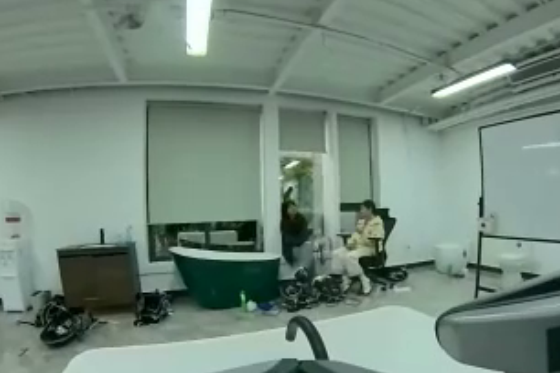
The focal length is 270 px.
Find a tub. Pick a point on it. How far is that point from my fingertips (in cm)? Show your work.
Where the fingertips would meet: pixel (312, 354), depth ≈ 11.0 cm
Tub: pixel (218, 278), depth ≈ 271.9 cm
Ahead = object depth − fingertip depth = 271.9 − 11.0 = 260.9 cm
Right of the fingertips ≈ -76.8 cm
Down from the fingertips ≈ 46.4 cm
Distance = √(ahead² + right² + down²) = √(260.9² + (-76.8)² + 46.4²) = 275.9 cm
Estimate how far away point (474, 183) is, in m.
4.013
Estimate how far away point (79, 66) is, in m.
2.419
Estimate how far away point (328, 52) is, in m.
2.729
